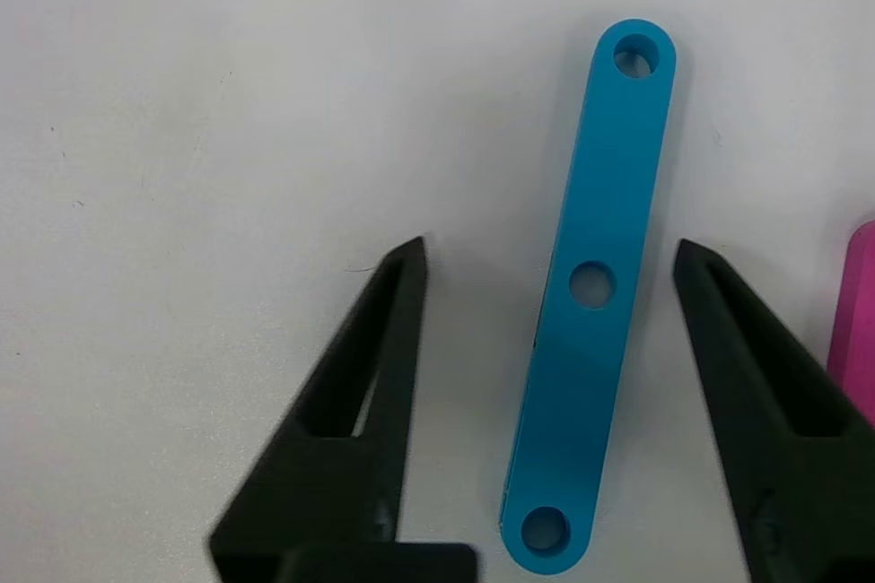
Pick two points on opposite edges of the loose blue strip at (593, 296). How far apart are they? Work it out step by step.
Actual size ≈ 1.7 cm
Endpoints: (546, 288), (631, 304)
Size in the image = √((631 - 546)² + (304 - 288)²) = 86 px
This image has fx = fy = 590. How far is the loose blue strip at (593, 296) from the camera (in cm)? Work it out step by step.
Distance = focal length · actual size / size in the image = 590 · 1.7 / 86 = 11.7 cm
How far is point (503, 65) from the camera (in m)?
0.12
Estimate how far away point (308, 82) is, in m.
0.12
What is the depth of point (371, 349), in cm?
10.8
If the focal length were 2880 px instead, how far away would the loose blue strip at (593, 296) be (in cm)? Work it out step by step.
Distance = focal length · actual size / size in the image = 2880 · 1.7 / 86 = 56.9 cm
